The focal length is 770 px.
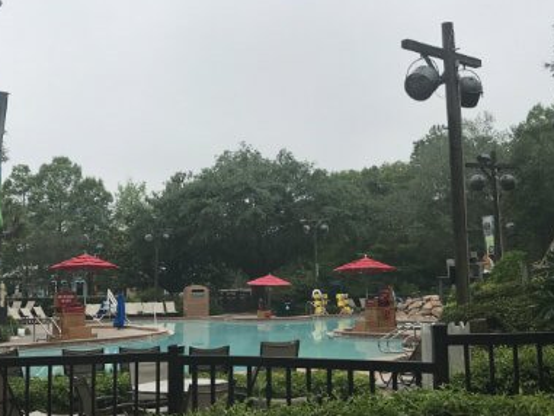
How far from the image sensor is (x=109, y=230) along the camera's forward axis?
59.8m

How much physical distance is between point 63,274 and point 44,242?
2768 mm

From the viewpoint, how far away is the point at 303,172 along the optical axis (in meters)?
47.4

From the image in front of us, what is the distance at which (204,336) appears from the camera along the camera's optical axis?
2751cm

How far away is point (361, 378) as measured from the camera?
31.5ft

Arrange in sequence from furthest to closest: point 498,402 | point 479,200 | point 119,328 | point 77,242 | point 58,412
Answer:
point 77,242
point 479,200
point 119,328
point 58,412
point 498,402

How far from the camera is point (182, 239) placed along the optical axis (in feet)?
155

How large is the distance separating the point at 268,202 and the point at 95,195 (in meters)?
25.3

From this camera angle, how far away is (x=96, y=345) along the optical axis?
73.9ft

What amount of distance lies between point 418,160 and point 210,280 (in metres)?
16.0

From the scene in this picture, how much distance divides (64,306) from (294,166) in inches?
1004

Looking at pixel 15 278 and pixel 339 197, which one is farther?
pixel 15 278

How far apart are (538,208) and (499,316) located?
3395cm

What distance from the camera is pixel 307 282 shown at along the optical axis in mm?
43078

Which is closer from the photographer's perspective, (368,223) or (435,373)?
(435,373)

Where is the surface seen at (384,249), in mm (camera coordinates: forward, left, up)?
(46171, -6485, -2509)

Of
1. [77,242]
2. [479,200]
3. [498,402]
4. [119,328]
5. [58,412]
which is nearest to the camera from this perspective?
[498,402]

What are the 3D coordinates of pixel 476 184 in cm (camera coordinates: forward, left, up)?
(2209, -574, 69)

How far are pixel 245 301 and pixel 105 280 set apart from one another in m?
13.9

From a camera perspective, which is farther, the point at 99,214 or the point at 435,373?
the point at 99,214

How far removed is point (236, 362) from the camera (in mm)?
3843

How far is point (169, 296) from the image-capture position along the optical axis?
4451 centimetres

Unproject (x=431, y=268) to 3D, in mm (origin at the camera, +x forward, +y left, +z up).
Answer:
(45023, -9064, -3559)
